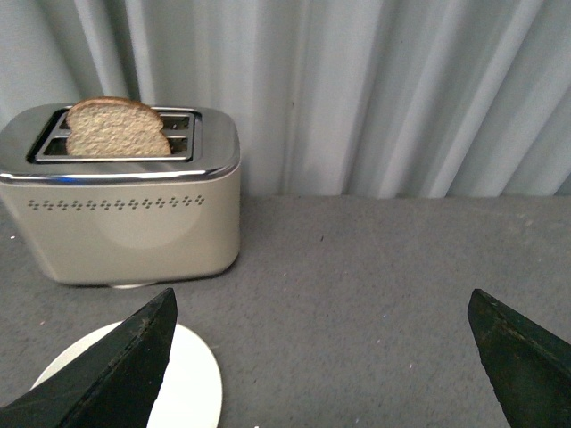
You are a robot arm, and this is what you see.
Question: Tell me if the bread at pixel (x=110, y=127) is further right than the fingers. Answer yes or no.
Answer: No

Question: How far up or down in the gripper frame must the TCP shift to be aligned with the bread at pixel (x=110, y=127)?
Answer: 32 mm down

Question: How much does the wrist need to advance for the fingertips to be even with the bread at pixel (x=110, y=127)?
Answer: Approximately 288 mm

